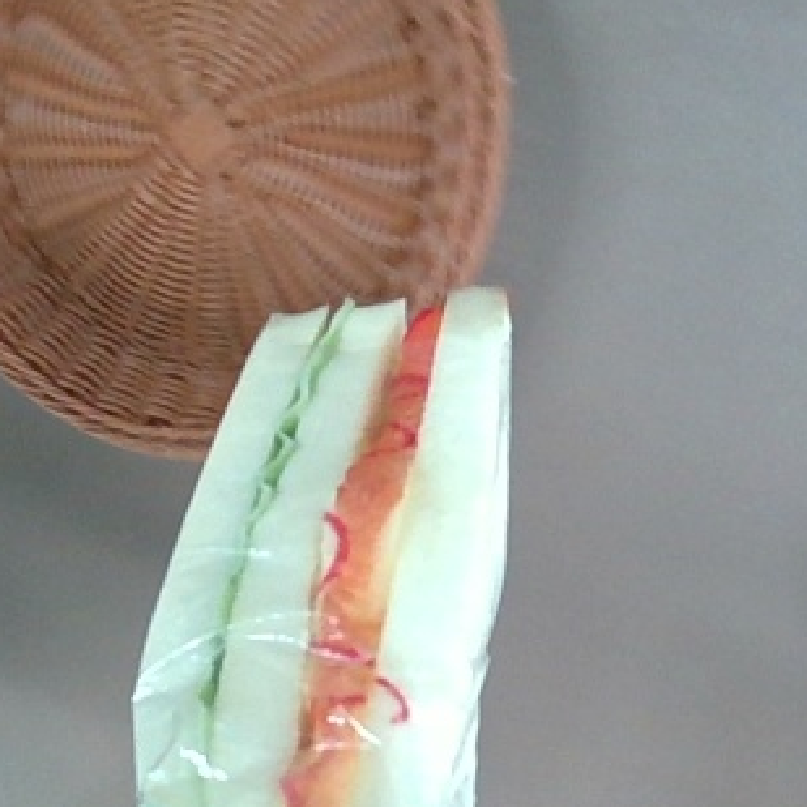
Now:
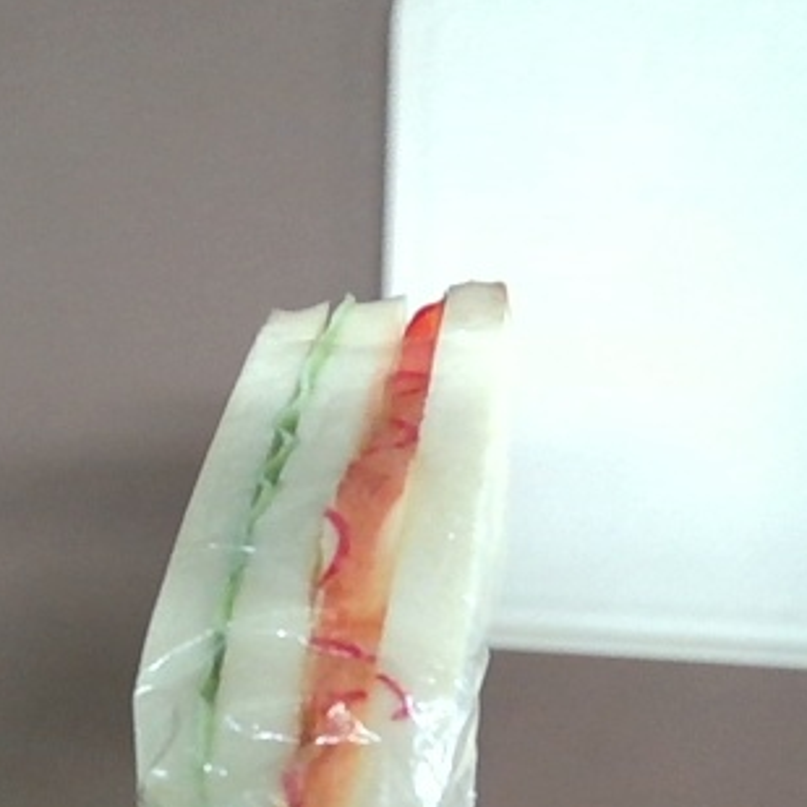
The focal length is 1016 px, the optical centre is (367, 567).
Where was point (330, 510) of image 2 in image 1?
moved
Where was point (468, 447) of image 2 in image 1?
moved
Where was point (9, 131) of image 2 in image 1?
[719, 161]
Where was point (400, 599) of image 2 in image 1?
moved
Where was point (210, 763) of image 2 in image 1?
moved
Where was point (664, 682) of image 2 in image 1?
out of view
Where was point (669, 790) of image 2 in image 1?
out of view
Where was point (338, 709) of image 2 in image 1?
moved
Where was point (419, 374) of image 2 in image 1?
moved
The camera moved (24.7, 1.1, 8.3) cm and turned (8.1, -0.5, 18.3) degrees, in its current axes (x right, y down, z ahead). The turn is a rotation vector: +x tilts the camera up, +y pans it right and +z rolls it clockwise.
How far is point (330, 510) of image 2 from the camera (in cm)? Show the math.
In image 1: it moved, so can't triangulate
Depth ~ 15.5 cm
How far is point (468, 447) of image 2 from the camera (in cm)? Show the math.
In image 1: it moved, so can't triangulate
Depth ~ 16.4 cm
